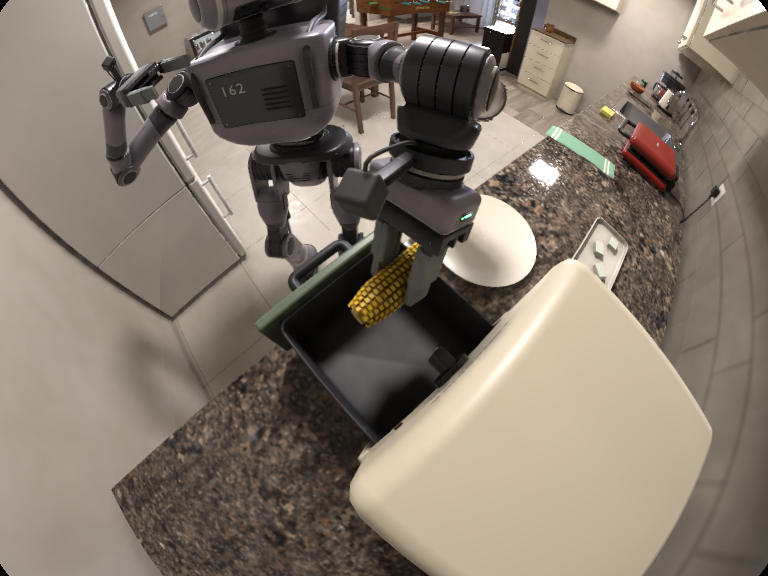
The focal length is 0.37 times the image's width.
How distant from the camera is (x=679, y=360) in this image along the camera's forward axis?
0.352 metres

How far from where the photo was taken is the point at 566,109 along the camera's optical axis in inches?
96.10

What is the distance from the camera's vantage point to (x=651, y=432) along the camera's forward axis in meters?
0.129

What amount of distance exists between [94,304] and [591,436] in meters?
1.451

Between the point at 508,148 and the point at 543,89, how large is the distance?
144.9cm

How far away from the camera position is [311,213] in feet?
5.774

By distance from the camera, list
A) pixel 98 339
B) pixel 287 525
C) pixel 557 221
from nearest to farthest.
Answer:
pixel 287 525
pixel 557 221
pixel 98 339

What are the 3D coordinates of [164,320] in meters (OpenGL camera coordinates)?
(-1.313, -0.194, -1.347)

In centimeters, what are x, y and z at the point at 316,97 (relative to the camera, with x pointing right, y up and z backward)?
(-14.6, 41.1, -50.8)

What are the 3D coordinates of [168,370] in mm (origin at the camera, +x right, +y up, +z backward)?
(-1035, -396, -1057)

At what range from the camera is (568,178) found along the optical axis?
0.672 meters

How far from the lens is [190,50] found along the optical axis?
2502mm

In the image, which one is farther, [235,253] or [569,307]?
[235,253]

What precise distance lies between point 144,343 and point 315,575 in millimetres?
1240

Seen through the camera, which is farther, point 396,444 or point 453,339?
point 453,339

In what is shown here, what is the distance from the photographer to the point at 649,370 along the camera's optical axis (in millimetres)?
150

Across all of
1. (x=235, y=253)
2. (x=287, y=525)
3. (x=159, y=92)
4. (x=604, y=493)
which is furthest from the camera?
(x=159, y=92)

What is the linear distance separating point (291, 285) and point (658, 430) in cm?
46.6

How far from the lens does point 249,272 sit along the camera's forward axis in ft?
5.184

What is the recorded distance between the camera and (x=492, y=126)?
7.309 ft

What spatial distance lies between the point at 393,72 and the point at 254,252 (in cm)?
147.0

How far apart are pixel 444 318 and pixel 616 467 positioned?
0.345 meters

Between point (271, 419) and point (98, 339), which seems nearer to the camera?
point (271, 419)
